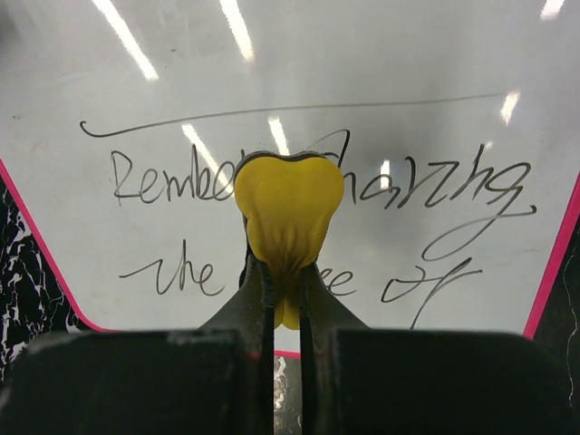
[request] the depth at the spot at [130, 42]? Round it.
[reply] ~18 cm
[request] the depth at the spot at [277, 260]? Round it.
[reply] ~13 cm
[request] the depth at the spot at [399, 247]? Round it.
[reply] ~21 cm
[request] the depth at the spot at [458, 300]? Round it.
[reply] ~22 cm
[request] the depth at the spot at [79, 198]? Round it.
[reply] ~24 cm
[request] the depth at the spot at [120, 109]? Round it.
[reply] ~20 cm
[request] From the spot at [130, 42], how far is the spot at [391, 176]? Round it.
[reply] ~15 cm
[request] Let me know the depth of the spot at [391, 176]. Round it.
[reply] ~19 cm
